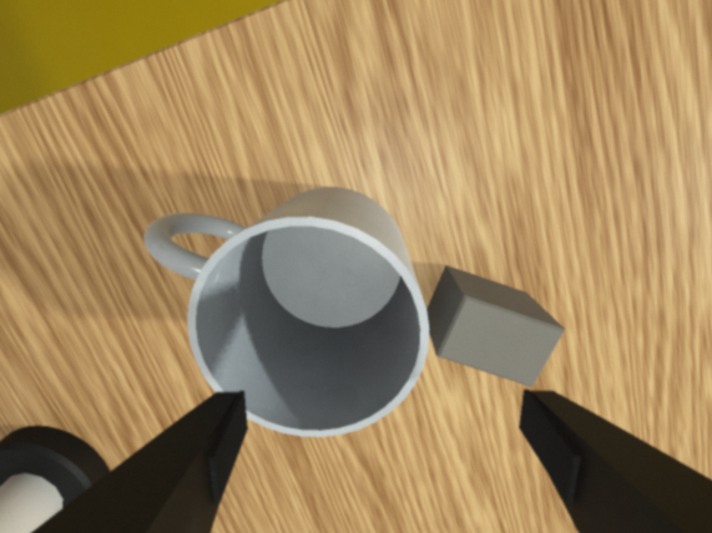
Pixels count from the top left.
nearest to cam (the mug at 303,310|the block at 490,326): The block
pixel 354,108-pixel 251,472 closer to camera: Pixel 354,108
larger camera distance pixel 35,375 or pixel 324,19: Pixel 35,375
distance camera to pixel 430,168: 21.5 cm
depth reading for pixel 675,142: 20.7 cm
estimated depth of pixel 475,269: 23.1 cm
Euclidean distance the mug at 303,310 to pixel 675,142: 21.7 cm
